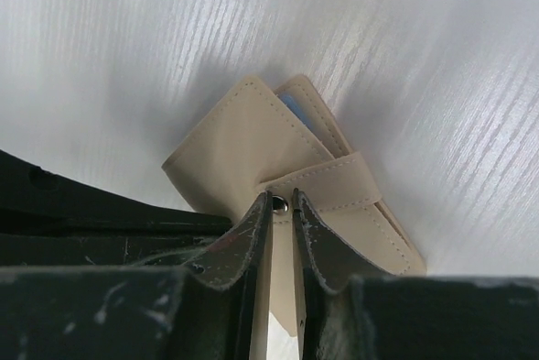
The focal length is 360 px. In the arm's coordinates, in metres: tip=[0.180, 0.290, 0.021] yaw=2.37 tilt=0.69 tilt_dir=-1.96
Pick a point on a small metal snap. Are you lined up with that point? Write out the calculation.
Small metal snap: at (279, 202)
Going straight down, the gripper lands at: (295, 185)
Gap right in the image ≈ -0.003 m
Gap up in the image ≈ -0.003 m
Image right, in the arm's axes = (cos(yaw), sin(yaw)) = (cos(2.37), sin(2.37)) = (-0.717, 0.697)
Image up, in the arm's axes = (-sin(yaw), cos(yaw)) = (-0.697, -0.717)
Move = gap right × image right + gap up × image up = -0.003 × (-0.717, 0.697) + (-0.003) × (-0.697, -0.717) = (0.004, 0.000) m
Target = tip + move = (0.180, 0.290) + (0.004, 0.000) = (0.184, 0.290) m
Length of the move = √(0.004² + 0.000²) = 0.004 m
Lined up (within 0.02 m)? 0.004 < 0.02, so yes
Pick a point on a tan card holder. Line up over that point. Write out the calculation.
Tan card holder: at (251, 147)
Going straight down, the gripper lands at: (295, 185)
Gap right in the image ≈ -0.016 m
Gap up in the image ≈ 0.021 m
Image right, in the arm's axes = (cos(yaw), sin(yaw)) = (cos(2.37), sin(2.37)) = (-0.717, 0.697)
Image up, in the arm's axes = (-sin(yaw), cos(yaw)) = (-0.697, -0.717)
Move = gap right × image right + gap up × image up = -0.016 × (-0.717, 0.697) + 0.021 × (-0.697, -0.717) = (-0.003, -0.026) m
Target = tip + move = (0.180, 0.290) + (-0.003, -0.026) = (0.177, 0.264) m
Length of the move = √((-0.003)² + (-0.026)²) = 0.026 m
Lined up before the move (within 0.02 m)? 0.026 ≥ 0.02, so no
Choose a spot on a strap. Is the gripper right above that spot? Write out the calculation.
Strap: at (340, 183)
Going straight down, the gripper lands at: (295, 185)
Gap right in the image ≈ 0.023 m
Gap up in the image ≈ 0.009 m
Image right, in the arm's axes = (cos(yaw), sin(yaw)) = (cos(2.37), sin(2.37)) = (-0.717, 0.697)
Image up, in the arm's axes = (-sin(yaw), cos(yaw)) = (-0.697, -0.717)
Move = gap right × image right + gap up × image up = 0.023 × (-0.717, 0.697) + 0.009 × (-0.697, -0.717) = (-0.023, 0.010) m
Target = tip + move = (0.180, 0.290) + (-0.023, 0.010) = (0.157, 0.300) m
Length of the move = √((-0.023)² + 0.010²) = 0.025 m
Lined up (within 0.02 m)? 0.025 ≥ 0.02, so no
